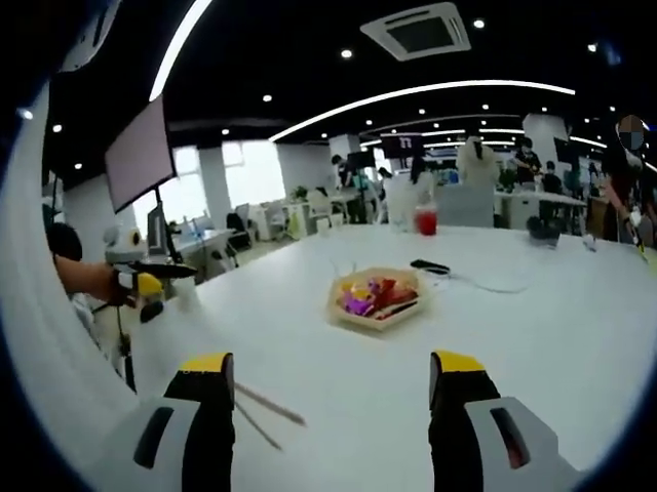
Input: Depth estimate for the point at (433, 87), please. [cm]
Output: roughly 251.6 cm
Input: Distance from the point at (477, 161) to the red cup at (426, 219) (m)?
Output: roughly 1.699 m
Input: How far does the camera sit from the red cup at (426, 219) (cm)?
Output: roughly 80.9 cm
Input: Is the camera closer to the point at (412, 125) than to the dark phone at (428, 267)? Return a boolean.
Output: false
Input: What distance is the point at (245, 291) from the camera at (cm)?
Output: roughly 59.4 cm
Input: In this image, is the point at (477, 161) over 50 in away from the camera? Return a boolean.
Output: true
